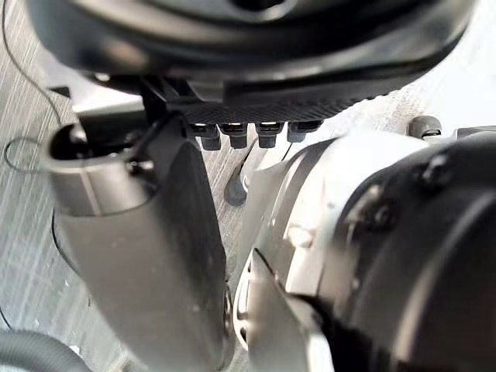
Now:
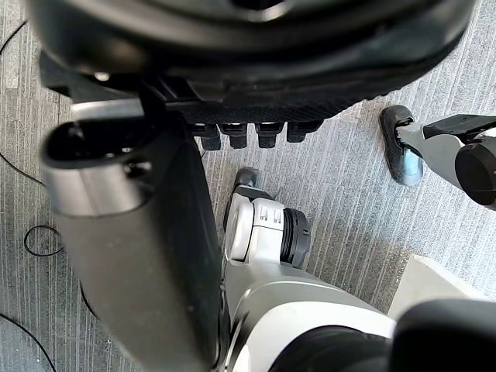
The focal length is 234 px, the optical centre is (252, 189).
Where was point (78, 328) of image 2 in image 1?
[37, 260]
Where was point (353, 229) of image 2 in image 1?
hidden
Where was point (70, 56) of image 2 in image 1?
on the gripper
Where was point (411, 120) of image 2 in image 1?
[440, 132]
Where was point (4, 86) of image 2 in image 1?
out of view
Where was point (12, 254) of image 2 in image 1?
out of view
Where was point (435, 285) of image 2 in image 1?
hidden
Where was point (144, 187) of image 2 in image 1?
on the gripper
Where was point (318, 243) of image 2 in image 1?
hidden
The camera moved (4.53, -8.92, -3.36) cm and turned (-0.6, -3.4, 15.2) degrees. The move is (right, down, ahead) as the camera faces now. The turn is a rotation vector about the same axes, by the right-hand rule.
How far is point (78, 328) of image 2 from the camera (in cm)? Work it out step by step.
Match in image 1: (37, 260)
Lens distortion: small
Corrected for the turn = (37, 260) rotated by (0.6, 3.4, -15.2) degrees = (86, 303)
Shift in y = 303 − 328 = -25 px
Pixels from centre = 303 − 189 = 114 px
Depth = (focal length × move down − pixels from centre × move ahead) / shift = (234 × (-8.92) − 114 × (-3.36)) / (-25) = (-2087.28 − (-383.04)) / (-25) = -1704.24 / (-25) = 68.2 cm
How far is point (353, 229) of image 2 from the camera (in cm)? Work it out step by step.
Match in image 1: hidden, so can't triangulate
Estimated depth ≈ 62.8 cm
